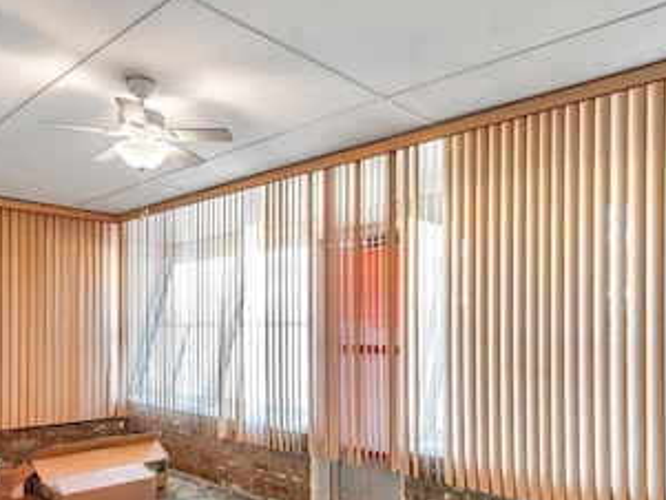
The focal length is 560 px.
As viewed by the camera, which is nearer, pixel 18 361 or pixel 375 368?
pixel 375 368

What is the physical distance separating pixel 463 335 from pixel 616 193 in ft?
3.68

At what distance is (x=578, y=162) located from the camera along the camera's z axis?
299 centimetres

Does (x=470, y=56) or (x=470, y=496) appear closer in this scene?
(x=470, y=56)

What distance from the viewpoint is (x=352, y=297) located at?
394cm

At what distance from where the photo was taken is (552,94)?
308 centimetres

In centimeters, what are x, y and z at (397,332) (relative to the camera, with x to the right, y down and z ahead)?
(43, 57, 365)

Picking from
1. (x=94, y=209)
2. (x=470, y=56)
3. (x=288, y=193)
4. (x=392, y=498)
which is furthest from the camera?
(x=94, y=209)

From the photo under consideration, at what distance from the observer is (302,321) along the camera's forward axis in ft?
14.0

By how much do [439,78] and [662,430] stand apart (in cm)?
203

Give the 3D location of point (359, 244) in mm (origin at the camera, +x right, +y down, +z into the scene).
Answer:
(192, -9, 3947)

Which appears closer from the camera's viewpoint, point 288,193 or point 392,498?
point 392,498

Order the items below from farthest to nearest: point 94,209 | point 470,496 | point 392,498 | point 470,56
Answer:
point 94,209 > point 392,498 > point 470,496 > point 470,56

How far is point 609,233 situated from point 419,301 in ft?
3.94

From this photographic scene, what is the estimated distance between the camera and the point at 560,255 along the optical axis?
2.99 metres

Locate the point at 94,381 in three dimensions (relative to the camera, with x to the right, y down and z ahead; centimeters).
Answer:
(-252, 142, 579)

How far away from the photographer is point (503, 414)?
3084 mm

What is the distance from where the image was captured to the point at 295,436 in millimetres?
4170

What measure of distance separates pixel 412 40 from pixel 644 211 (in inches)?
54.3

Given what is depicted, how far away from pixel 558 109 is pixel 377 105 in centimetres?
98

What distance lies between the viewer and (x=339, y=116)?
3446mm

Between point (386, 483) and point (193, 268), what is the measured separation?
270 cm

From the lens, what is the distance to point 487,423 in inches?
124
